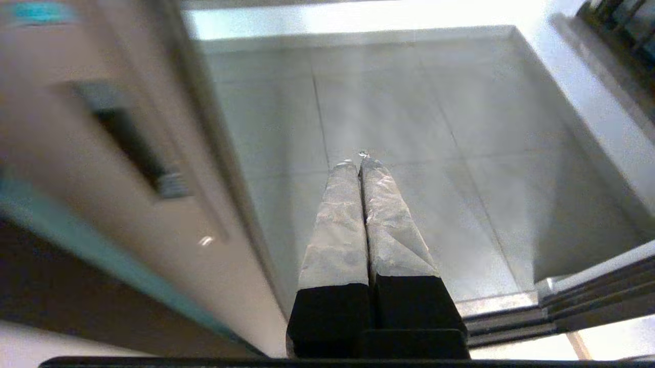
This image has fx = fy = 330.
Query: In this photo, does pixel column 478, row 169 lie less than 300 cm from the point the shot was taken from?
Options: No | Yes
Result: Yes
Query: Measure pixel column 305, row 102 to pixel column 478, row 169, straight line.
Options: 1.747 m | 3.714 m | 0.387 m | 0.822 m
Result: 0.822 m
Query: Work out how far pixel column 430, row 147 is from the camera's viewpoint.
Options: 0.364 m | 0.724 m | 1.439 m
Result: 1.439 m
